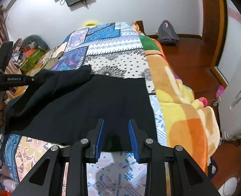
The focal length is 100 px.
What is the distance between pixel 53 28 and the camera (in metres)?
1.11

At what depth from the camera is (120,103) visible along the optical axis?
0.19 m

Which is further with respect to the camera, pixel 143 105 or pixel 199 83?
pixel 199 83

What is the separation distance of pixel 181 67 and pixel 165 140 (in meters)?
1.12

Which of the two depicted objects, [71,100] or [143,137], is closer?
[143,137]

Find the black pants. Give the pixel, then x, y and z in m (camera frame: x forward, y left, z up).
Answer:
[94,104], at (0.186, 0.050, -0.012)

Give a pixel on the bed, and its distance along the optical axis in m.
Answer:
[175, 87], 0.214 m

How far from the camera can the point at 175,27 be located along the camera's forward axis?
1.26m

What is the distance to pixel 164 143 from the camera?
0.14 metres

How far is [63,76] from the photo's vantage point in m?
0.20

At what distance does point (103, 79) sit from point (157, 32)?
1.57 metres

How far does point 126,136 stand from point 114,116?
0.141 ft

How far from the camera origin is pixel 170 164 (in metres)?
0.06

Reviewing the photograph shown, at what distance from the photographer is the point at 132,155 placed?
13.5cm

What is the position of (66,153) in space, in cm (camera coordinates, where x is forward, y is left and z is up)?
(6.4, 4.3, -4.5)

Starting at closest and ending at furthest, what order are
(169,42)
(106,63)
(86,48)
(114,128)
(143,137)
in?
(143,137), (114,128), (106,63), (86,48), (169,42)

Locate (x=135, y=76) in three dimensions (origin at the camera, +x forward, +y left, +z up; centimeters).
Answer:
(26.6, -4.1, 5.9)

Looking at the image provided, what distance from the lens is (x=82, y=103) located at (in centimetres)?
18.3
